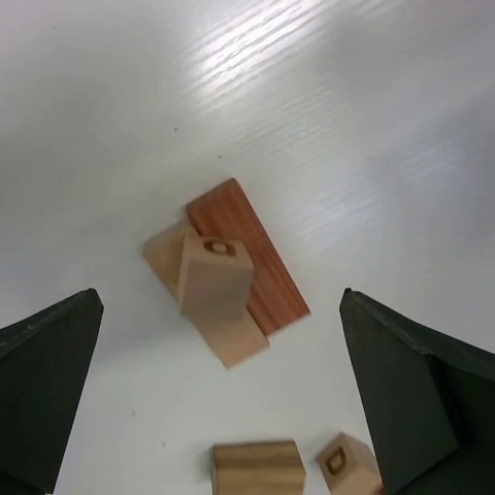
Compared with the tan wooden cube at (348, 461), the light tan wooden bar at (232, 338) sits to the left in the photo.
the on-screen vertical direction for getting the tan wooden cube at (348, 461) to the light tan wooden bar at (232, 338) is up
